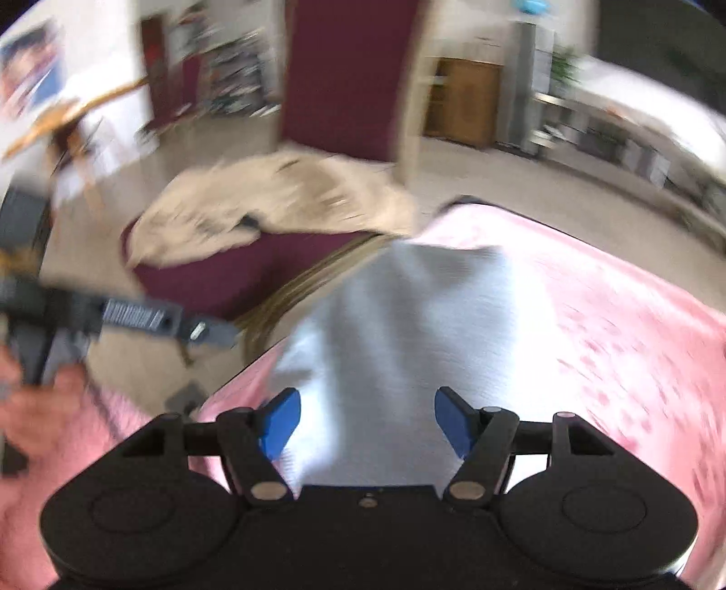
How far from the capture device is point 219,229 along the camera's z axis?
38.7 centimetres

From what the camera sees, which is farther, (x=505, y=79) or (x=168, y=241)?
(x=505, y=79)

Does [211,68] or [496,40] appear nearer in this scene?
[496,40]

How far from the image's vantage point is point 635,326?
1.240ft

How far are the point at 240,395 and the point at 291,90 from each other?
0.614 m

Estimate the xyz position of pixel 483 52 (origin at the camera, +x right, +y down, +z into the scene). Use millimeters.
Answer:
(747, -1741, 1655)

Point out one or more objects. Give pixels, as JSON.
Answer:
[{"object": "grey knit sweater", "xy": [409, 345]}]

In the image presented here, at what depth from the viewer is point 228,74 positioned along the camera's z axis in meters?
2.817

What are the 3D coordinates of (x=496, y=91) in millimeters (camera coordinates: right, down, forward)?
(827, -1472, 1773)

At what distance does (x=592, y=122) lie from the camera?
1580mm

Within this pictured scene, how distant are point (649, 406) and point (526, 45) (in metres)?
2.250

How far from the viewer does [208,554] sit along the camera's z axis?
0.123 feet

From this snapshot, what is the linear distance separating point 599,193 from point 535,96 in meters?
0.749

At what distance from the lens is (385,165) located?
0.536 metres

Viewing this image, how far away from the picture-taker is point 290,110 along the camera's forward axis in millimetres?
606

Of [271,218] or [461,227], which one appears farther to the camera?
[461,227]

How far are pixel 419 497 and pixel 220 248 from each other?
1.328 feet

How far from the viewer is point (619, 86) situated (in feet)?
4.372
